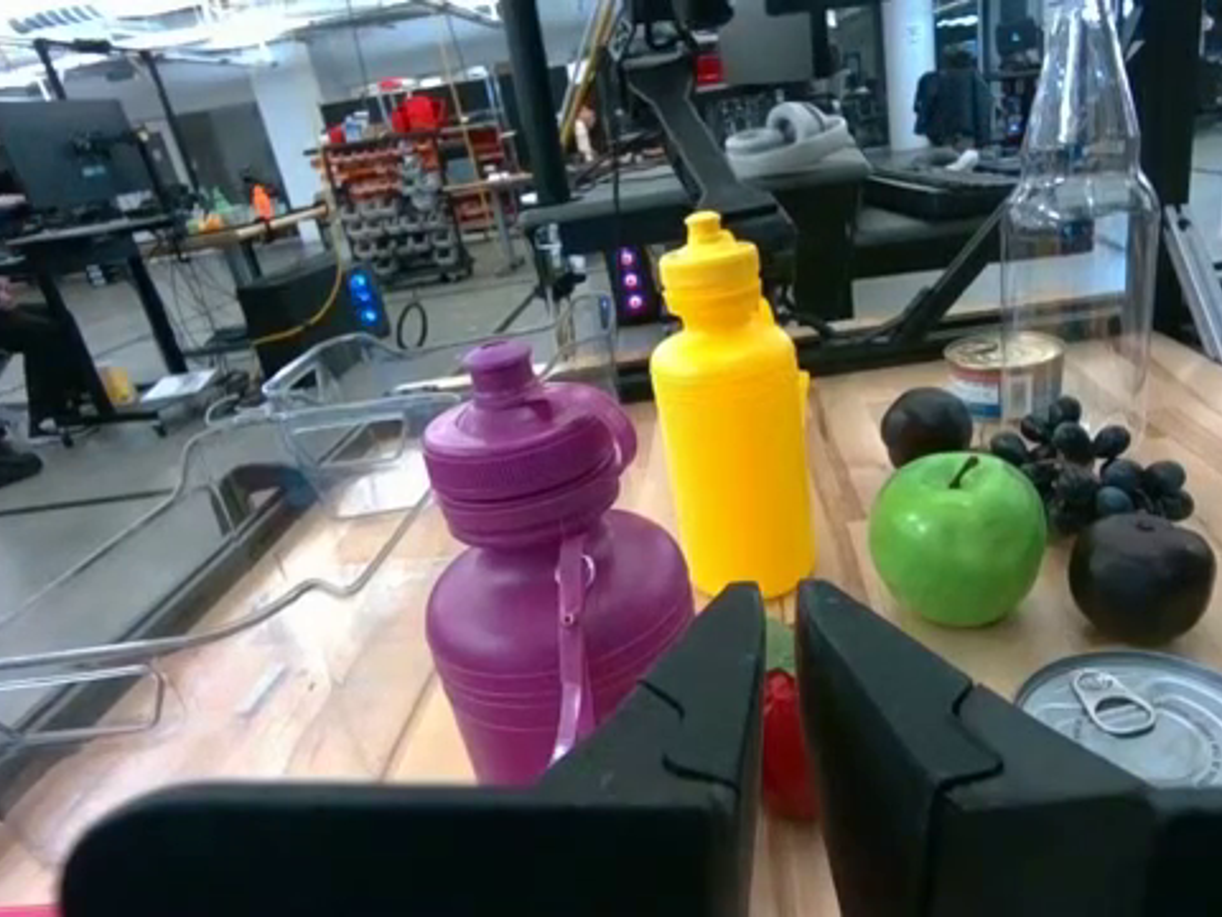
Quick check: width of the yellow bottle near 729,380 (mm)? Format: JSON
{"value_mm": 74}
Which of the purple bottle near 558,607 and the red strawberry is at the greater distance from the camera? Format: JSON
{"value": "red strawberry"}
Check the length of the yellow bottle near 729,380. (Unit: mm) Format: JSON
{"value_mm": 196}
